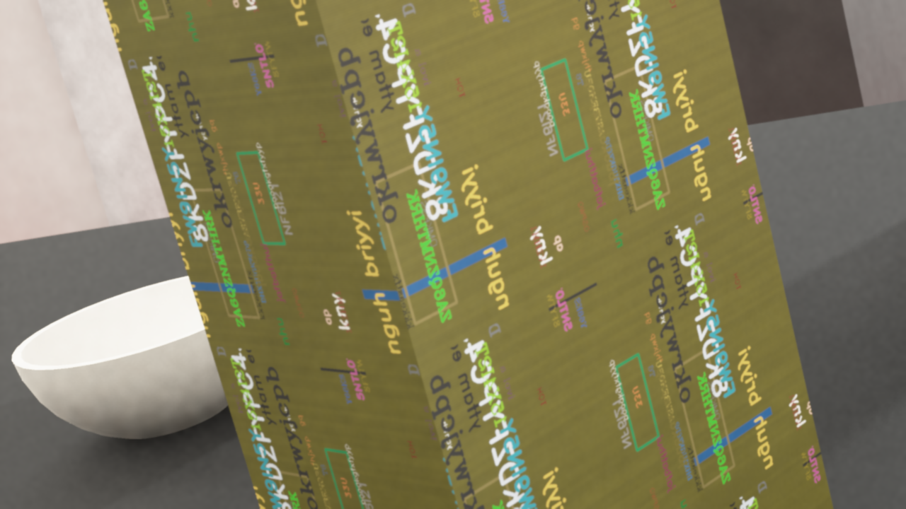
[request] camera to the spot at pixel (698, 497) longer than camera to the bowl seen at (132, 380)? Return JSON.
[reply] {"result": false}
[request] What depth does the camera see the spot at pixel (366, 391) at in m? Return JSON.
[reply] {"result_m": 0.314}
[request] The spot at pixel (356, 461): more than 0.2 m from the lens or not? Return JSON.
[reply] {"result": true}
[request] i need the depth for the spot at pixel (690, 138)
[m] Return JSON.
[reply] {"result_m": 0.345}
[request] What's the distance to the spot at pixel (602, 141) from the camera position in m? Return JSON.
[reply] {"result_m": 0.329}
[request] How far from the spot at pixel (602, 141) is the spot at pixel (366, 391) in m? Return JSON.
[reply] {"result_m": 0.064}
